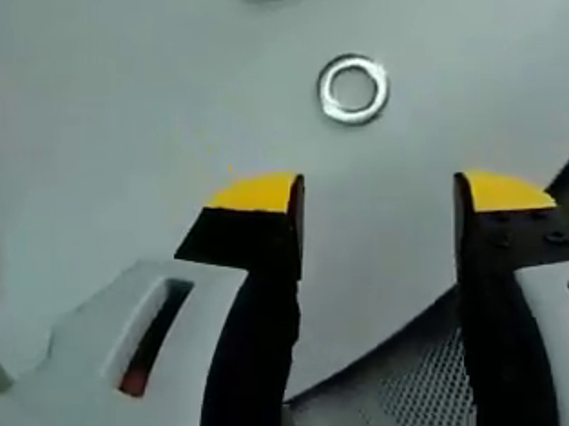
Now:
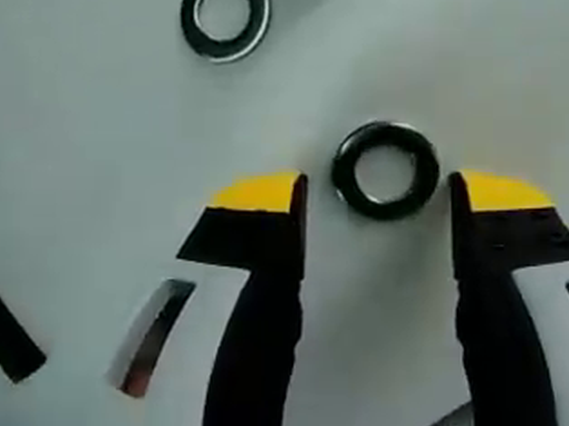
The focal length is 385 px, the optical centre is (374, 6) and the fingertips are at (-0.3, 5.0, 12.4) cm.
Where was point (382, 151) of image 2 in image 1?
[352, 75]
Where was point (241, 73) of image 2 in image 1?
[274, 9]
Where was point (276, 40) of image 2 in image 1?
out of view
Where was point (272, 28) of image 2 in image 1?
out of view
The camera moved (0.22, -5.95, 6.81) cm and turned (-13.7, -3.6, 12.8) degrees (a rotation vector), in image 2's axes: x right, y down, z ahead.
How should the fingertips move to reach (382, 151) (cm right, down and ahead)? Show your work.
Match in image 1: (352, 75)
Lens distortion: small
With the camera's turn undone = (352, 75) rotated by (13.7, 3.6, -12.8) degrees = (382, -17)
Parallax in y = -17 - 151 = -168 px
Pixels from centre = -17 - 6 = -23 px
Depth = (focal length * move down - pixels from centre * move ahead) / parallax = (385 * (-5.95) - (-23) * 6.81) / (-168) = (-2290.75 - (-156.63)) / (-168) = -2134.12 / (-168) = 12.7 cm
Right of the camera ≈ 0.3 cm
Down from the camera ≈ 5.0 cm
From the fingertips = (right, down, depth) - fingertips = (0.3, 5.0, 12.7) - (-0.3, 5.0, 12.4) = (0.6, 0.0, 0.3) cm
Would closing now pinch that exact spot? yes
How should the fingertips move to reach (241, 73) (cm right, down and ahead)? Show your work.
Match in image 1: (274, 9)
Lens distortion: small
With the camera's turn undone = (274, 9) rotated by (13.7, 3.6, -12.8) degrees = (290, -63)
Parallax in y = -63 - 73 = -136 px
Pixels from centre = -63 - 6 = -69 px
Depth = (focal length * move down - pixels from centre * move ahead) / parallax = (385 * (-5.95) - (-69) * 6.81) / (-136) = (-2290.75 - (-469.89)) / (-136) = -1820.86 / (-136) = 13.4 cm
Right of the camera ≈ -4.9 cm
Down from the camera ≈ 2.4 cm
From the fingertips = (right, down, depth) - fingertips = (-4.9, 2.4, 13.4) - (-0.3, 5.0, 12.4) = (-4.6, -2.6, 1.0) cm
Would closing now pinch that exact spot? no
